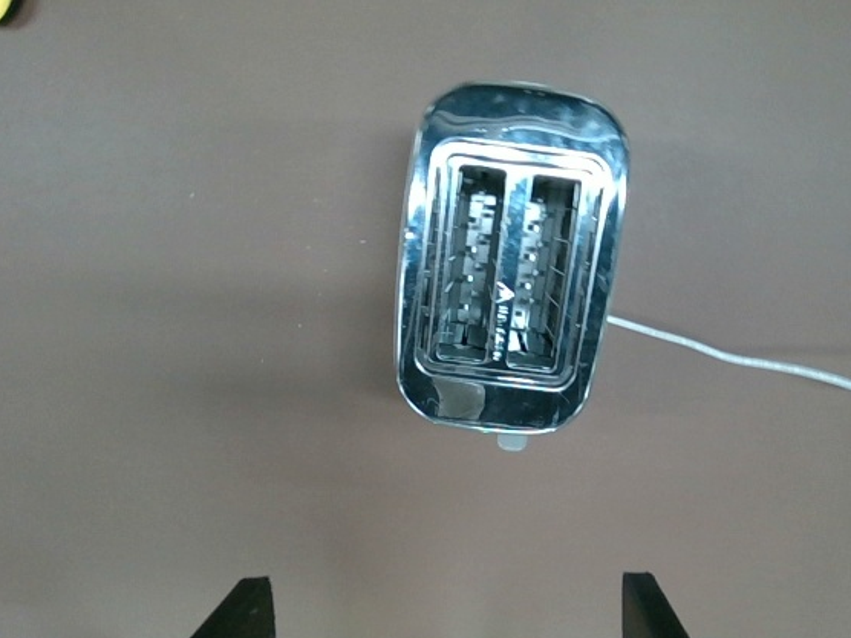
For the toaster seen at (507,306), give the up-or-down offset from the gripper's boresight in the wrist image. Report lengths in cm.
7.4 up
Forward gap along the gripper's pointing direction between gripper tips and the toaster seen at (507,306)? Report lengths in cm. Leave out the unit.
27.7
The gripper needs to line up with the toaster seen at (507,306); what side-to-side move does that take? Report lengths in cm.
2.8 to the right
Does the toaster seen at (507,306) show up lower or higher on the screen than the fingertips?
higher
